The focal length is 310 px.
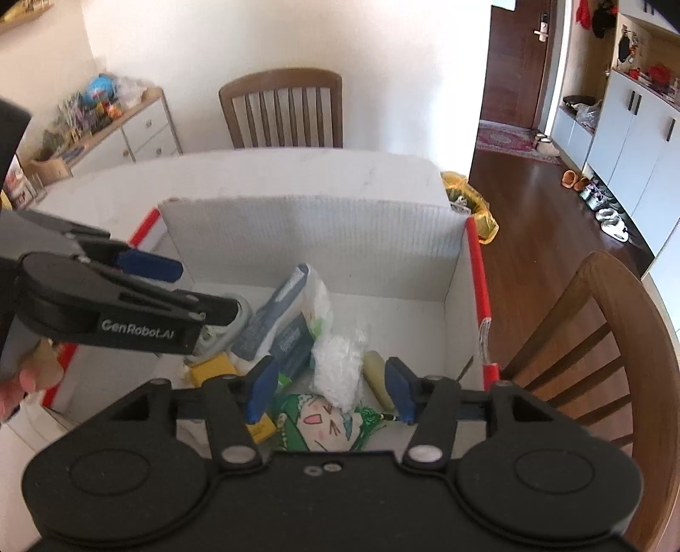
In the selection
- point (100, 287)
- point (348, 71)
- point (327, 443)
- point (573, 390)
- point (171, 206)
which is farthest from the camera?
point (348, 71)

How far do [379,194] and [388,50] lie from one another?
0.844 m

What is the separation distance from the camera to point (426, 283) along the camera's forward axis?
0.282 m

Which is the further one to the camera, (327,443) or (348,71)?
(348,71)

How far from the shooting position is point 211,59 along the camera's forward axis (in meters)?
0.921

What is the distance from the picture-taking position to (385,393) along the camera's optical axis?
0.759 feet

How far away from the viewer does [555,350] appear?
0.982 metres

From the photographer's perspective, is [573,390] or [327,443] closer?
[327,443]

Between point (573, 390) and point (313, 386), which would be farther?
point (573, 390)

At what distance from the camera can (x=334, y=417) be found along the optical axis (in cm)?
19.6

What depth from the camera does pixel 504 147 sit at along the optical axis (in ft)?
6.717

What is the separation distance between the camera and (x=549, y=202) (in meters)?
1.638

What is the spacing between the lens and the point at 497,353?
1.055 meters

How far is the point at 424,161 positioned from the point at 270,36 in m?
0.879

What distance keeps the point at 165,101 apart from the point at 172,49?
0.829ft

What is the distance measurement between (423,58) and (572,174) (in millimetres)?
1687

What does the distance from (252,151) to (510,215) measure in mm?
1543

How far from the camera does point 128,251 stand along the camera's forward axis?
17.7 centimetres

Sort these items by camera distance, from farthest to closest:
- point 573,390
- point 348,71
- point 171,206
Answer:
point 348,71, point 573,390, point 171,206

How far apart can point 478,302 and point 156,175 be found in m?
0.611

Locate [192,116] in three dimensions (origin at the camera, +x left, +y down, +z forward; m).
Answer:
(0.609, -0.752, 1.125)

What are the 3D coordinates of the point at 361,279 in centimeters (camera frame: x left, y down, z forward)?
(-2.7, -1.0, 29.5)

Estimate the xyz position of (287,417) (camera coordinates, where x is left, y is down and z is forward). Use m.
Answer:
(0.032, 0.087, 0.202)
